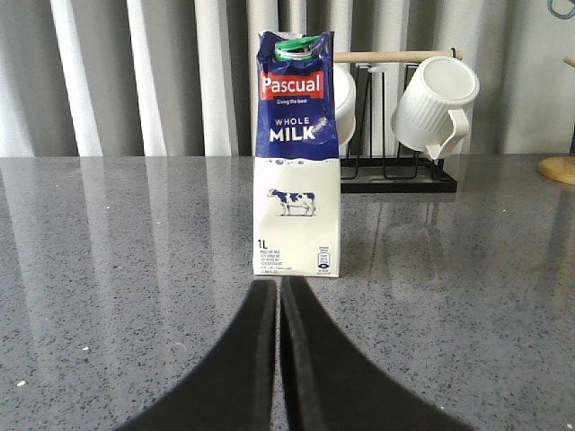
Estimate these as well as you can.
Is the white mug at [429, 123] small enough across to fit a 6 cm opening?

nope

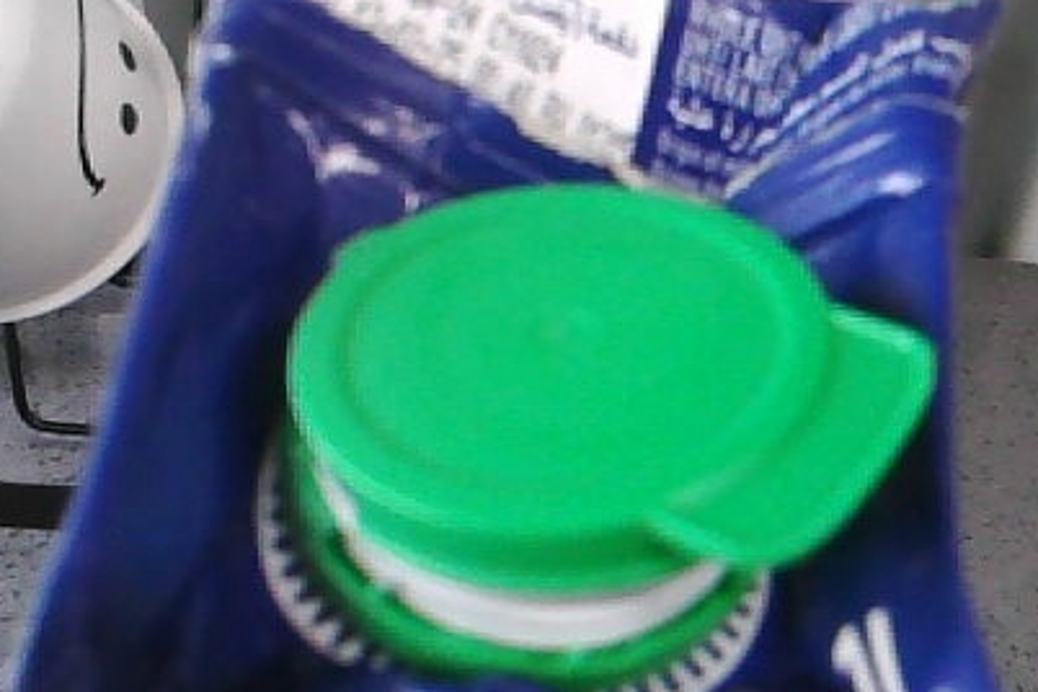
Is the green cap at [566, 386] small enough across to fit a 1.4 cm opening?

nope

